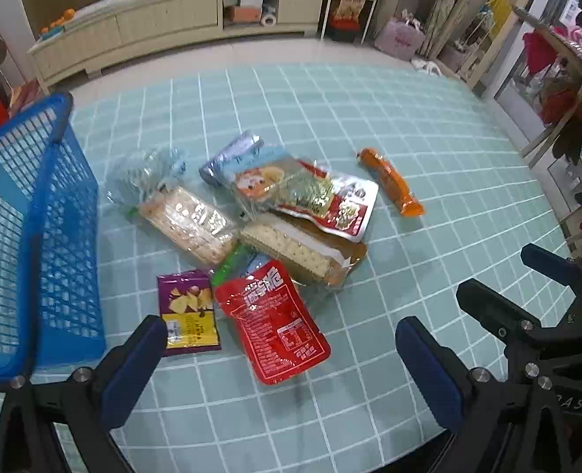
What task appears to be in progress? The gripper appears to be about to pick up packaged items from the table.
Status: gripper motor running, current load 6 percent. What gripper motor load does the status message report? 6 percent
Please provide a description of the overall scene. A number of packaged items, many of them resembling wrapped snack bars, lie in a loose pile on a table covered with a pale grid-patterned cloth. A blue container stands at the left edge, and dark gripper parts extend into the view from the lower corners. Further items are visible in the background beyond the table.
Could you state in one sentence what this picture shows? The picture shows an assortment of wrapped items on a grid-patterned surface, with a blue container to the left and the black fingers of a gripper in the foreground.
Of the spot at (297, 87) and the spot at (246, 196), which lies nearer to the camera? the spot at (246, 196)
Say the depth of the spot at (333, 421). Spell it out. eighteen centimetres
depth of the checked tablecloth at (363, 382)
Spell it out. twenty centimetres
